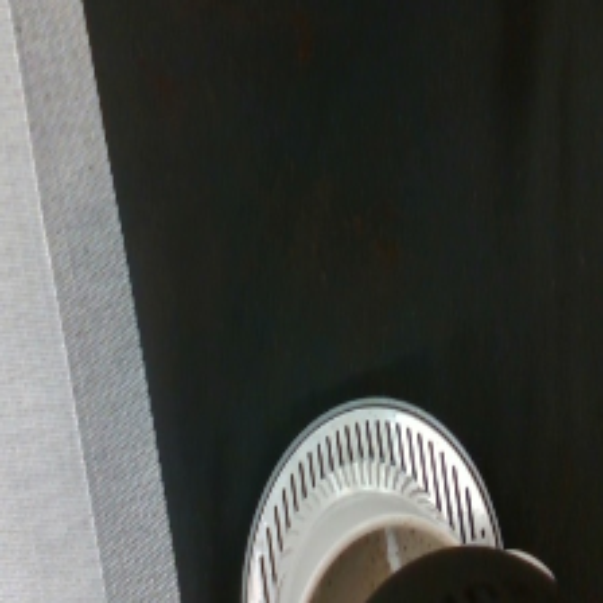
does the spot at pixel column 60, row 394 sit further than 0.9 metres away from the lens
=> No.
what is distance of the spot at pixel column 558, row 310 to the camera
Tell me briefly.
=> The spot at pixel column 558, row 310 sits about 0.405 metres away.
Any idea how far the spot at pixel column 558, row 310 is from the spot at pixel column 402, row 71? Tell me briefly.
=> 0.136 metres
Does the spot at pixel column 294, row 523 sit beyond the 0.7 metres mark from the camera?
=> No.
